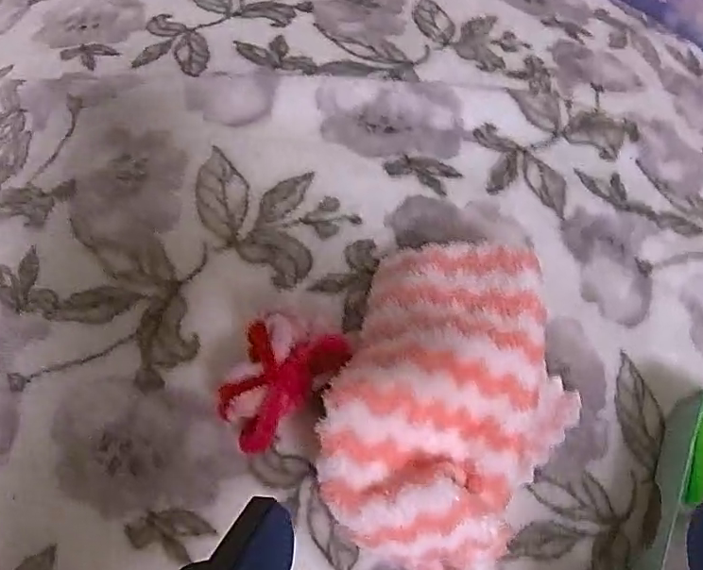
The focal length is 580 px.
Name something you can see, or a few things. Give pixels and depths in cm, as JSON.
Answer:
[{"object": "floral cloth", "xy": [15, 173], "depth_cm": 25.9}, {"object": "red bow", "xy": [276, 382], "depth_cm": 20.3}, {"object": "pink-and-white striped sock", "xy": [442, 400], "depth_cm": 19.2}]

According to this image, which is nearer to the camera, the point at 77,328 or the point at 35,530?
the point at 35,530

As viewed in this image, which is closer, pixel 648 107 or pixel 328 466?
pixel 328 466

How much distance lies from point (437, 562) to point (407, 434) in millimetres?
50

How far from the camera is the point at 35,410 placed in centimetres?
21.0

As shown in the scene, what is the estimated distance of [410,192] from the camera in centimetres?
27.6

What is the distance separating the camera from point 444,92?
0.951 ft

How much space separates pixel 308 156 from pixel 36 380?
16.1 cm

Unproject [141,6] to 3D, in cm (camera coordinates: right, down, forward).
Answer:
(-14.2, -17.6, 32.3)

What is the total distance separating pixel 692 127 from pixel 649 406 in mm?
211

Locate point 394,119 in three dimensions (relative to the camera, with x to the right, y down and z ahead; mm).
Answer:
(20, -86, 293)

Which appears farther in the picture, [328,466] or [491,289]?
[491,289]

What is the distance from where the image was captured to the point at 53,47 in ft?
0.990

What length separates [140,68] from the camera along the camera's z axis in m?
0.297

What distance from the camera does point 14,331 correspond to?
22.4cm

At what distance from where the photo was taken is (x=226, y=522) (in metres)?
0.200

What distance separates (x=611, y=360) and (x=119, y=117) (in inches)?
10.67

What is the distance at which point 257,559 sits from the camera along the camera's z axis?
0.099 m
